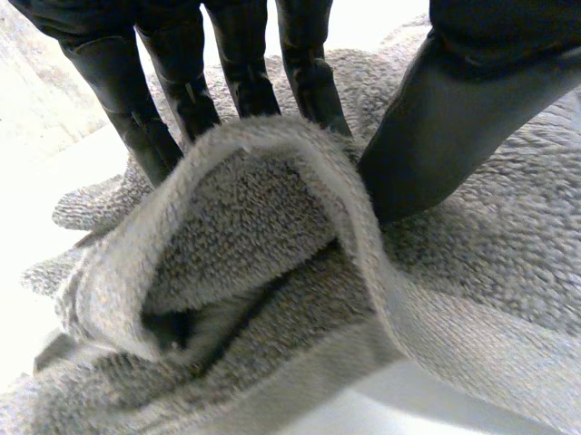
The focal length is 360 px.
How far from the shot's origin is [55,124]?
0.621m

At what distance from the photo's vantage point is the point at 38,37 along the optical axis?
58.1cm

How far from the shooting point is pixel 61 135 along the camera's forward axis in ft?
2.067

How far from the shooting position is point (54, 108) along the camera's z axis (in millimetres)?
615

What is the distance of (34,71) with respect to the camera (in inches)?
23.11

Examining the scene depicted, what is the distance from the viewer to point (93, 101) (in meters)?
0.656

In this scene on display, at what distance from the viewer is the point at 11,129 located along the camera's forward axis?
1.906 feet

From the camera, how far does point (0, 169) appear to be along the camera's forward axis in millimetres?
585

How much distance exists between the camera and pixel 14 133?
585mm
